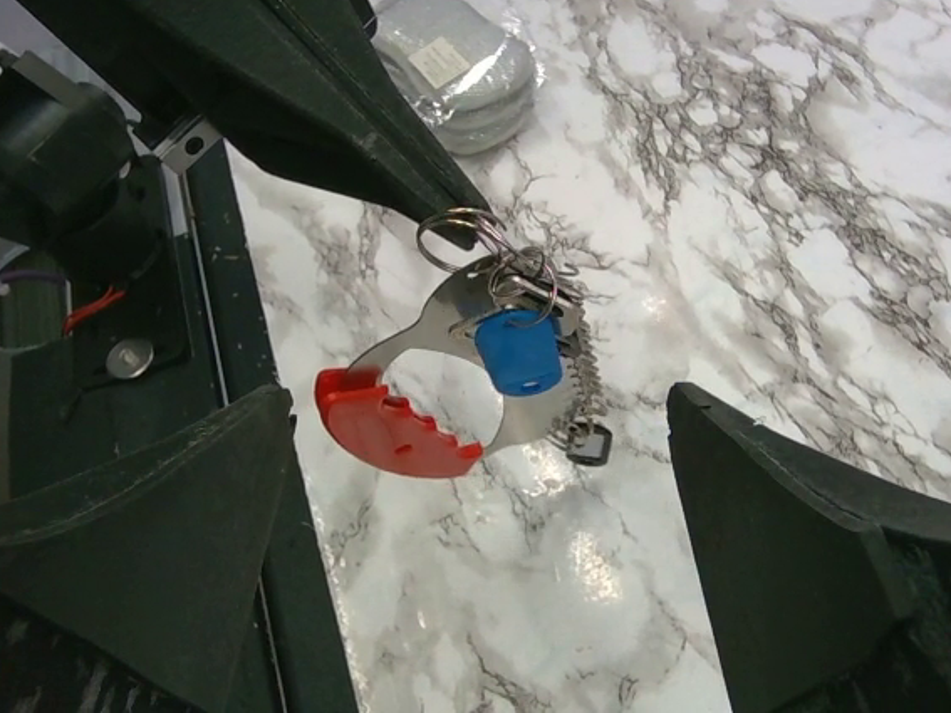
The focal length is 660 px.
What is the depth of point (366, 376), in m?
0.201
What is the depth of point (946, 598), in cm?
5.5
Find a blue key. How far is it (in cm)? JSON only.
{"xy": [522, 361], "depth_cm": 18.1}
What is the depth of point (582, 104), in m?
0.530
